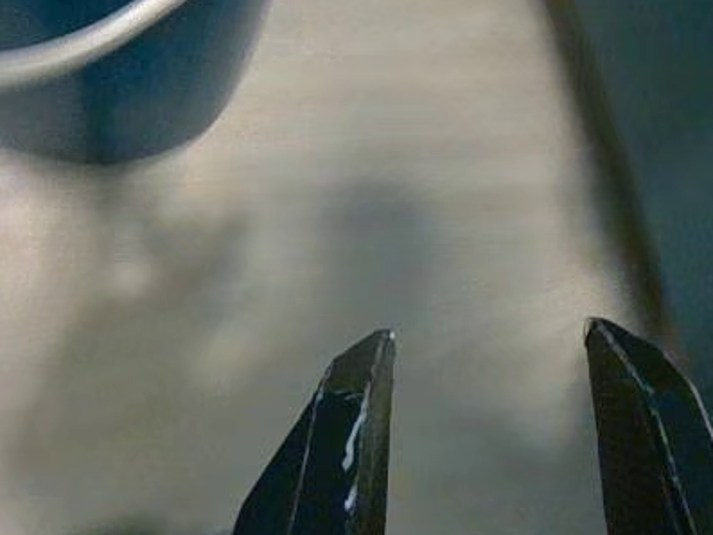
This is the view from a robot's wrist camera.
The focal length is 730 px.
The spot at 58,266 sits 0.496 m from the camera.
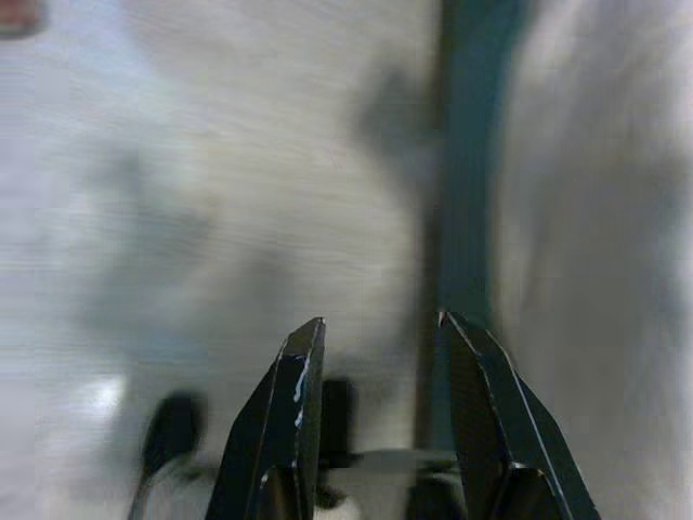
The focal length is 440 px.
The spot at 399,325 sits 0.786 m from the camera.
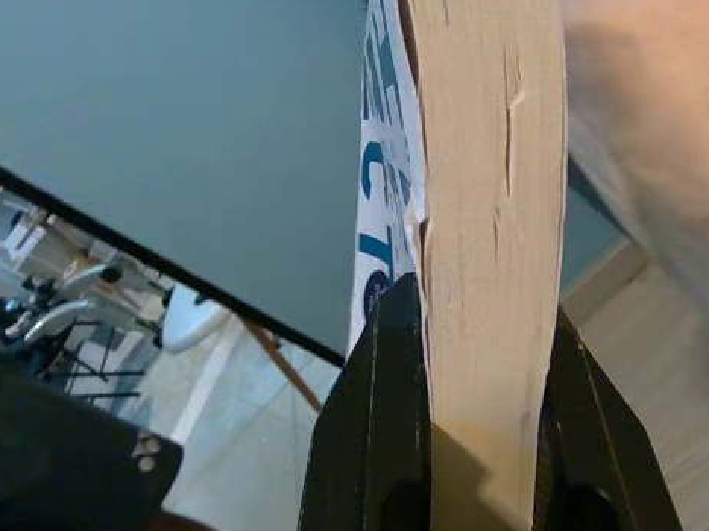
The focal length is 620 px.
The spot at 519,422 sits 0.069 m from the camera.
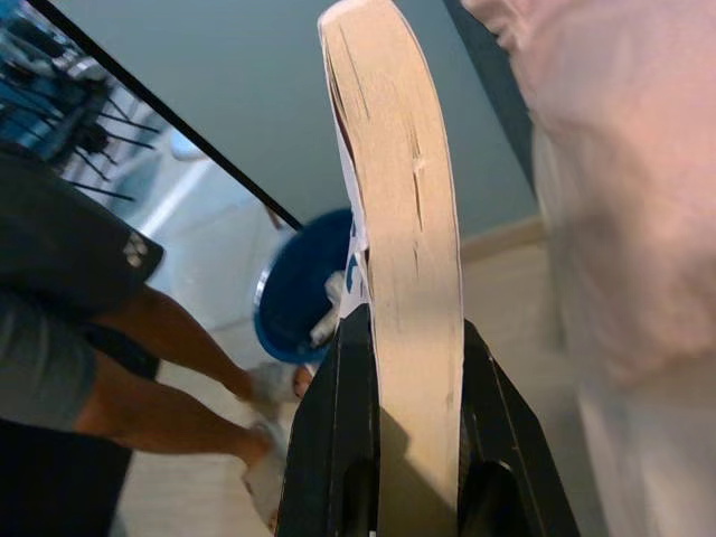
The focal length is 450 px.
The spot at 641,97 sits 0.227 m from the camera.
